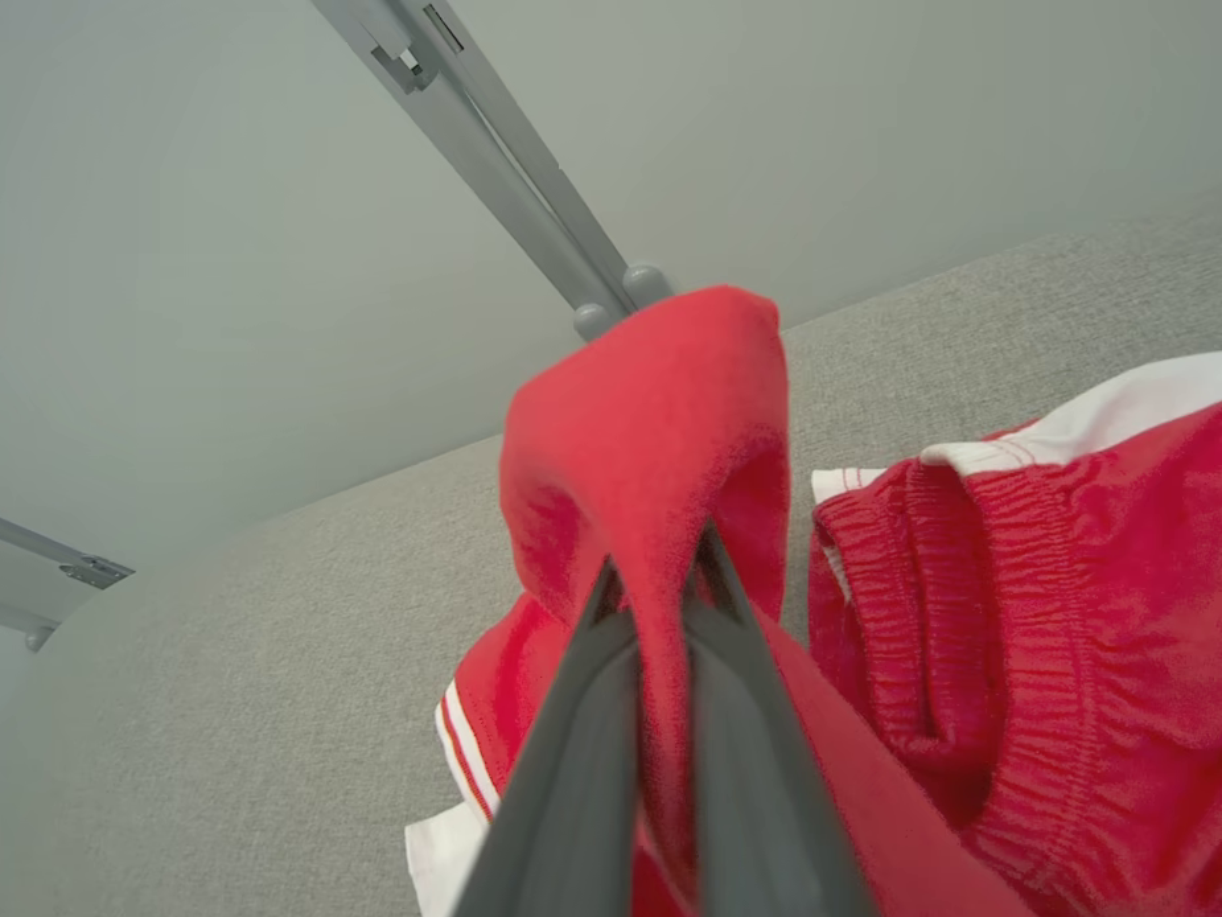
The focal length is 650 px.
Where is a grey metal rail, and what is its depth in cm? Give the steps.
Location: (485, 147)
Opposite edges: (459, 173), (528, 118)
Size in the image = sqrt((528 - 459)**2 + (173 - 118)**2) = 88 px
Physical size ~ 7.2 cm
Distance from the camera = focal length * physical size / size in the image = 650 * 7.2 / 88 = 53.2 cm
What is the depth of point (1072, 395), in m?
0.191
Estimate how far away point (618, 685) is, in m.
0.074
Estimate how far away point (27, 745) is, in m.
0.420
